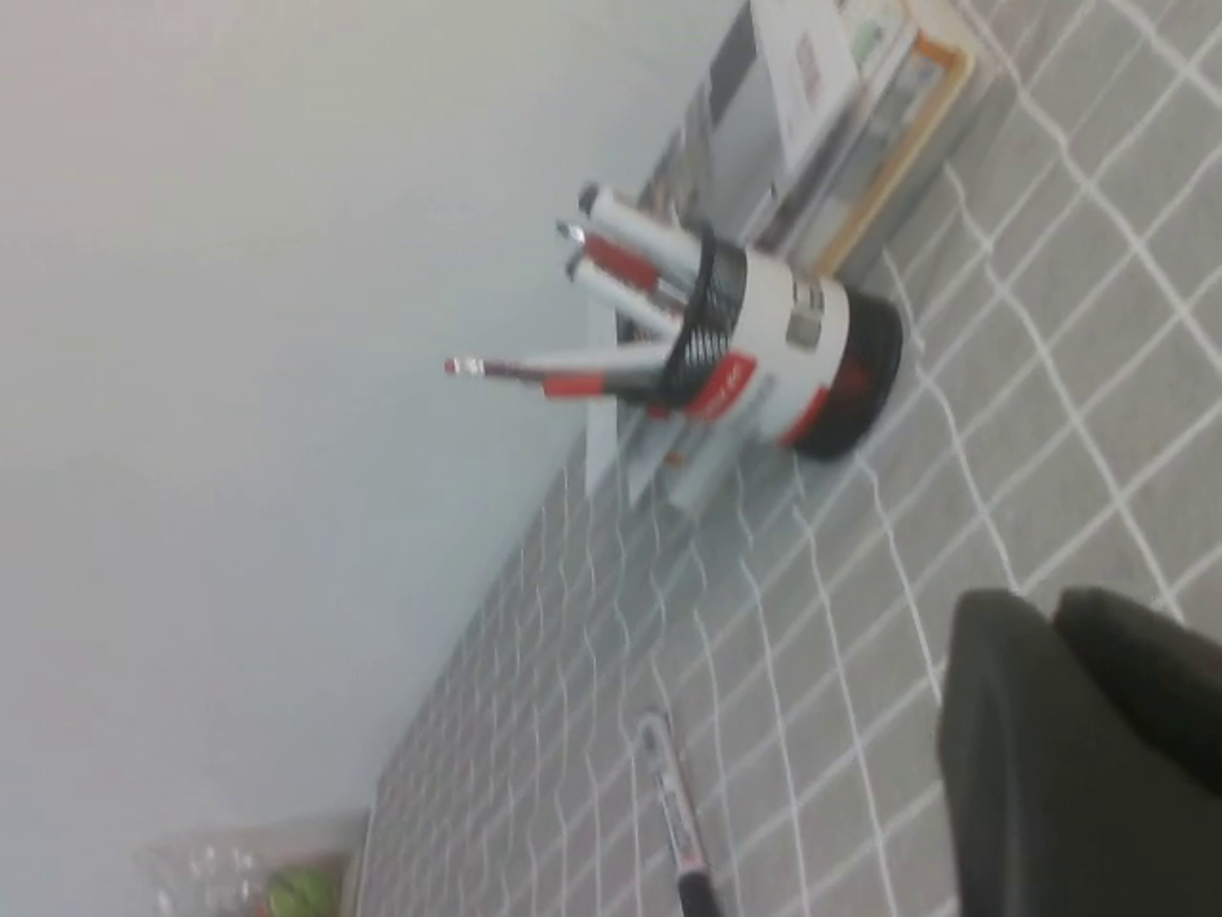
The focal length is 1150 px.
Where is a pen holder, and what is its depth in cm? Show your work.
Pixel: (783, 354)
Endpoints: (683, 318), (891, 390)
Span in the image = √((891 − 683)² + (390 − 318)²) = 220 px
Physical span ≈ 9.8 cm
Depth = focal length × physical span / span in the image = 1150 × 9.8 / 220 = 51.2 cm
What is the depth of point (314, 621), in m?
1.129
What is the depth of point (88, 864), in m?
1.370
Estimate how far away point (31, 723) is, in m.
1.184
